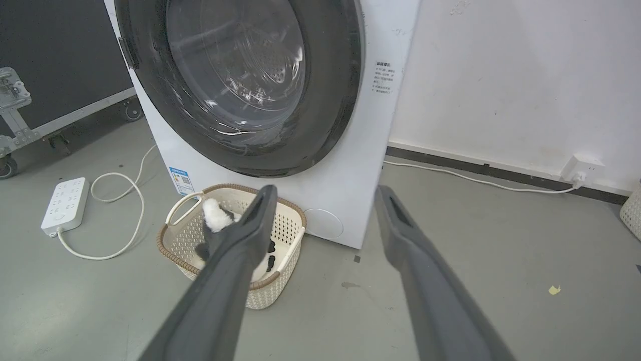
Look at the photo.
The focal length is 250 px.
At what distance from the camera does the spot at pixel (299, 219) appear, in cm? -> I'd estimate 59.2 cm.
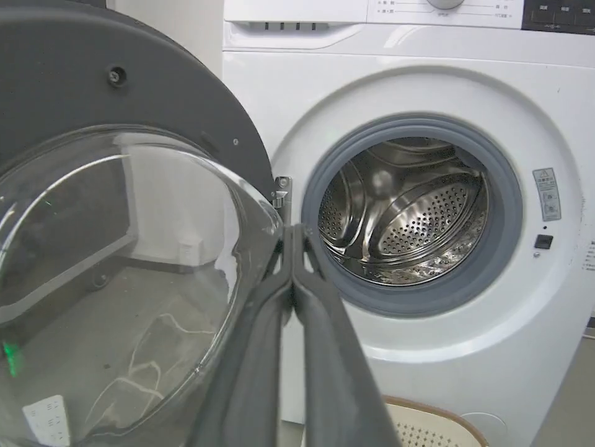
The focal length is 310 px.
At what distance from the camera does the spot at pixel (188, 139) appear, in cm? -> I'd estimate 28.7 cm.
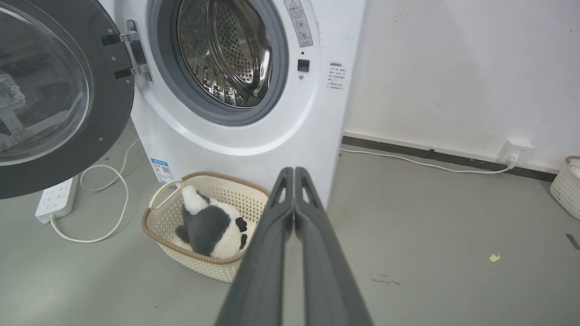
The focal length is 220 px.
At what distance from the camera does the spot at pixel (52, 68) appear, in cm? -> I'd estimate 39.7 cm.
